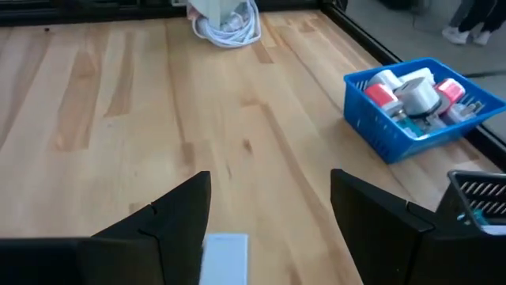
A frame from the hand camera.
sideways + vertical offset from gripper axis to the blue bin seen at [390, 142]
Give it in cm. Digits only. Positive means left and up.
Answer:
-13.5, -3.9
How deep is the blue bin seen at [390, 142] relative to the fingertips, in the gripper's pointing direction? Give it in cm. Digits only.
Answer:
15.7
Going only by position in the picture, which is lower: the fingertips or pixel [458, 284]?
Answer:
pixel [458, 284]
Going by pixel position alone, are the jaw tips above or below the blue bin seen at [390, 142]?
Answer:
below
